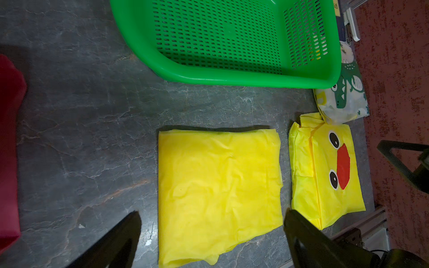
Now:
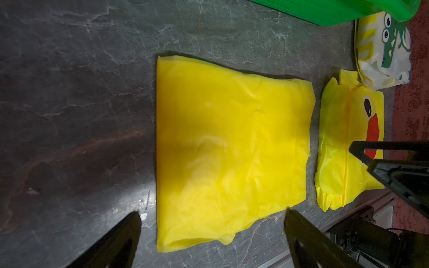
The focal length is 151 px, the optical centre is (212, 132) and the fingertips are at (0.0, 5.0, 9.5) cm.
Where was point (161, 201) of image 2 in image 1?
[161, 230]
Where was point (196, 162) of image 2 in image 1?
[185, 199]
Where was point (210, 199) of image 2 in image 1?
[197, 227]
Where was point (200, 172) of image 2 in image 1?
[188, 207]
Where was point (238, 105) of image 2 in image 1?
[215, 156]
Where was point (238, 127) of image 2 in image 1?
[216, 171]
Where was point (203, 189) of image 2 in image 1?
[191, 219]
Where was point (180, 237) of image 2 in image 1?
[175, 257]
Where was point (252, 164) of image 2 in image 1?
[229, 198]
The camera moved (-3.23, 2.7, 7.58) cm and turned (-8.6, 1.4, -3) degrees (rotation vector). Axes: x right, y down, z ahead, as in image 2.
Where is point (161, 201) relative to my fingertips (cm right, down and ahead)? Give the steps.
In image 1: (161, 230)
Lens distortion: small
Without the rotation = (161, 230) rotated by (8.6, -1.4, 3) degrees = (157, 199)
Shift in x = 157 − 161 = -4 px, too small to triangulate
Depth by eye ≈ 14.7 cm
Right of the camera ≈ -5.0 cm
Down from the camera ≈ 6.3 cm
From the fingertips = (right, down, depth) − fingertips = (-5.0, 6.3, 14.7) − (0.0, 5.0, 9.5) = (-5.0, 1.3, 5.2) cm
Between the fingers? no
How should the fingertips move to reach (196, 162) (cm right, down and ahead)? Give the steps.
In image 1: (185, 199)
Lens distortion: small
Without the rotation = (185, 199) rotated by (8.6, -1.4, 3) degrees = (180, 172)
Shift in x = 180 − 196 = -16 px
Pixels from centre = 180 − 212 = -32 px
Depth = (focal length × move right − pixels from centre × move ahead) ÷ shift = (151 × (-3.23) − (-32) × 7.58) ÷ (-16) = (-487.73 − (-242.56)) ÷ (-16) = -245.17 ÷ (-16) = 15.3 cm
Right of the camera ≈ -1.7 cm
Down from the camera ≈ 2.8 cm
From the fingertips = (right, down, depth) − fingertips = (-1.7, 2.8, 15.3) − (0.0, 5.0, 9.5) = (-1.7, -2.2, 5.8) cm
Between the fingers? no
